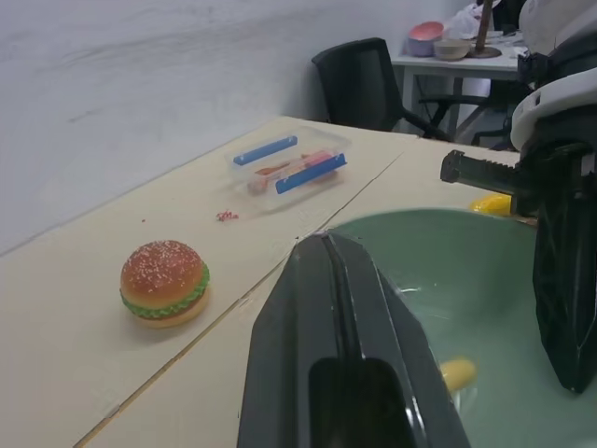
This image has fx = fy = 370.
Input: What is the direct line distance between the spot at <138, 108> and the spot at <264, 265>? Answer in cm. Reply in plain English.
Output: Straight-line distance, the spot at <138, 108> to the spot at <264, 265>: 39.4 cm.
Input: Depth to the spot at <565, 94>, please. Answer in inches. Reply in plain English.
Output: Relative to the camera, the spot at <565, 94> sits at a depth of 5.6 in.
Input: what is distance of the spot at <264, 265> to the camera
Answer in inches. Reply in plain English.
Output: The distance from the camera to the spot at <264, 265> is 17.3 in.
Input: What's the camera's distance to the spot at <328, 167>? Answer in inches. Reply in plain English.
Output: The distance between the lens and the spot at <328, 167> is 23.1 in.
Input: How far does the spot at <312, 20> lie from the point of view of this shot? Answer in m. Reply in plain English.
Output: From the lens, the spot at <312, 20> is about 0.878 m away.
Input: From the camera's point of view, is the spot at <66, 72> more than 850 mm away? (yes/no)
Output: No.
